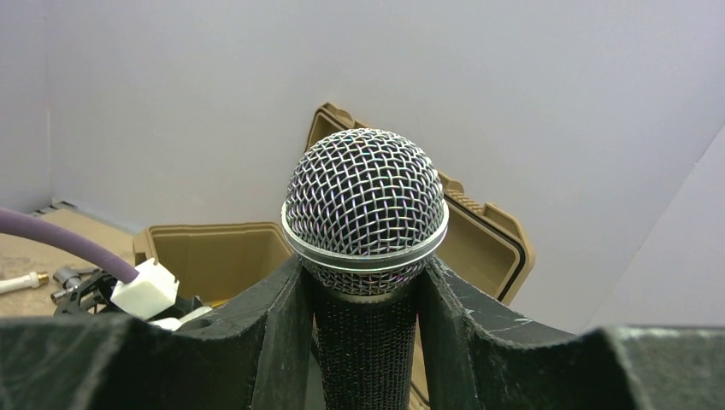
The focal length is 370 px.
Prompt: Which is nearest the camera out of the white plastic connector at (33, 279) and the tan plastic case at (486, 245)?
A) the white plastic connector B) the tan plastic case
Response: B

